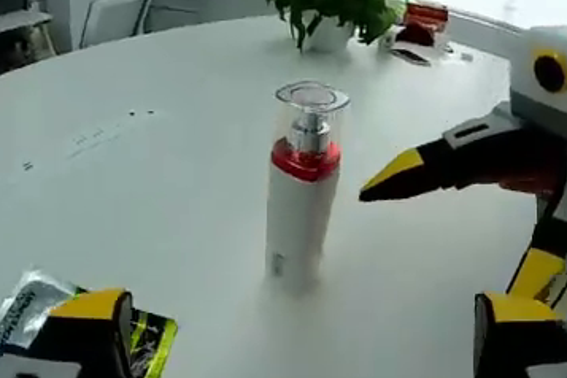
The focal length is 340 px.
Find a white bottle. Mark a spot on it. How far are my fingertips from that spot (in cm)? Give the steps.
Where the fingertips would meet: at (296, 275), depth ≈ 12.4 cm
White bottle: at (307, 148), depth ≈ 20.5 cm
Forward = object depth - fingertip depth = 20.5 - 12.4 = 8.1 cm
Right of the fingertips ≈ 0.5 cm
Down from the fingertips ≈ -4.9 cm
Total distance = √(forward² + right² + down²) = √(8.1² + 0.5² + (-4.9)²) = 9.5 cm
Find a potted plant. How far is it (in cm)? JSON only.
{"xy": [329, 0], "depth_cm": 82.7}
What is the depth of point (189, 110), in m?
0.546
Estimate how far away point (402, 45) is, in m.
1.330
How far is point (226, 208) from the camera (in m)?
0.348
